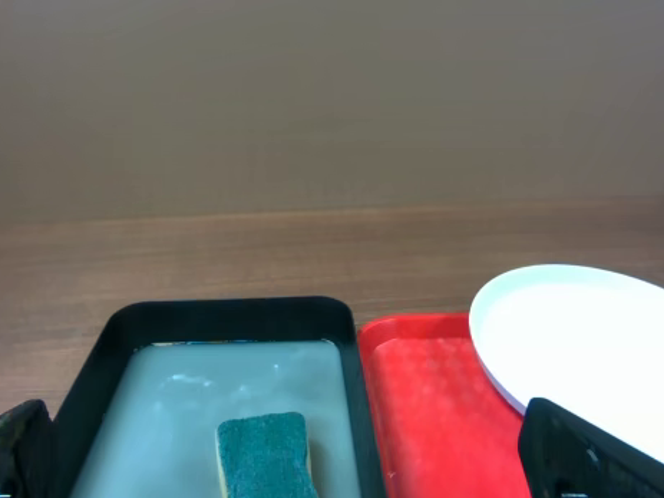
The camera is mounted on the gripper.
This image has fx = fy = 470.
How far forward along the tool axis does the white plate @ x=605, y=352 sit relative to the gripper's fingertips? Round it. 21 centimeters
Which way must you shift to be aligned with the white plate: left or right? right
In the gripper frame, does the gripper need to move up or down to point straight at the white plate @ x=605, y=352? down
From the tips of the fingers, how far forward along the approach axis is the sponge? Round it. 11 centimeters
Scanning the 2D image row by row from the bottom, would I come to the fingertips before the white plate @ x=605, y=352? yes
